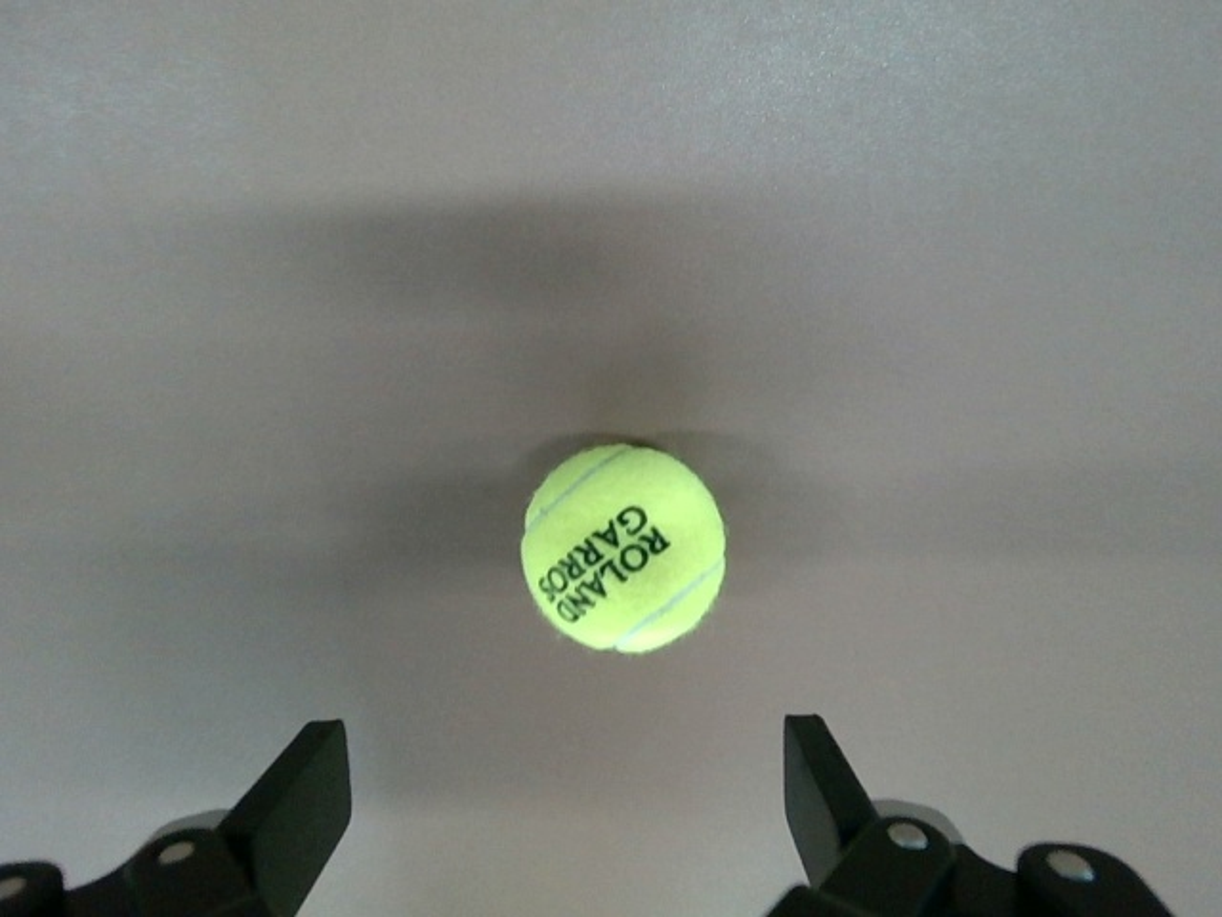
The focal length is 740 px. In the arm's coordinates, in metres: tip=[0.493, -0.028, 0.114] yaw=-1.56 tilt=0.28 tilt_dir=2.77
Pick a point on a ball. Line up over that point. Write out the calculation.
Ball: pixel (623, 547)
Where the gripper would land: (599, 582)
Error right in the image ≈ 0.006 m
Error up in the image ≈ 0.010 m
Image right, in the arm's axes = (cos(yaw), sin(yaw)) = (cos(-1.56), sin(-1.56)) = (0.011, -1.000)
Image up, in the arm's axes = (-sin(yaw), cos(yaw)) = (1.000, 0.011)
Move = error right × image right + error up × image up = 0.006 × (0.011, -1.000) + 0.010 × (1.000, 0.011) = (0.010, -0.006) m
Goal = tip + move = (0.493, -0.028) + (0.010, -0.006) = (0.503, -0.034) m
Distance to move = √(0.010² + (-0.006)²) = 0.012 m
Lined up to begin with (within 0.02 m)? 0.012 < 0.02, so yes
